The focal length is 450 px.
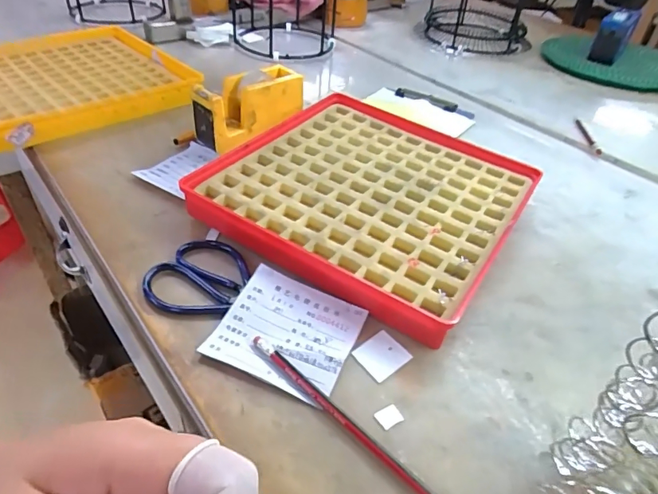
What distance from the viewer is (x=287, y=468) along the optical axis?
10.43 inches

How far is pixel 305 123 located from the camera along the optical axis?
20.67 inches

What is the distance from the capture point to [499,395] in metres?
0.312

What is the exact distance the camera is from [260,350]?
32.0 centimetres

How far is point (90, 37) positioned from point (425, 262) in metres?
0.624

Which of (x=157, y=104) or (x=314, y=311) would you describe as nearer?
(x=314, y=311)

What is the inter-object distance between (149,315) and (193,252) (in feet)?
0.234

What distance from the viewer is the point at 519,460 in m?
0.278

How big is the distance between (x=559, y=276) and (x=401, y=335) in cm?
17.4

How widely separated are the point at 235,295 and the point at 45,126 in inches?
14.05

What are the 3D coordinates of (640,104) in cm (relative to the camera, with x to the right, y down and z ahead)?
(48.9, -22.3, 71.2)

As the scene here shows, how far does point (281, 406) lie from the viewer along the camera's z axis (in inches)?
11.55

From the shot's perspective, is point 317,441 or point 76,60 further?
point 76,60

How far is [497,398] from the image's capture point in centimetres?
31.1

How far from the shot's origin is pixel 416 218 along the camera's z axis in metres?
0.421

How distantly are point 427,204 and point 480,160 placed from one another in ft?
0.373

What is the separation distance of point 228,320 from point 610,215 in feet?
1.359

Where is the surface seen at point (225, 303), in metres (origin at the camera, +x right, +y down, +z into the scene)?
(-0.080, 0.043, 0.349)

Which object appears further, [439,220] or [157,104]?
[157,104]

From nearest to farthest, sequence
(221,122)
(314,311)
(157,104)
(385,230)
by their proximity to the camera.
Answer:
(314,311) < (385,230) < (221,122) < (157,104)

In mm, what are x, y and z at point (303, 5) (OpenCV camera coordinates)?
(-47, -452, 848)

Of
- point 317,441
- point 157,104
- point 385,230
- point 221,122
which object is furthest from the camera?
point 157,104

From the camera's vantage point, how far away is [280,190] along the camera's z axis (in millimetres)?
432
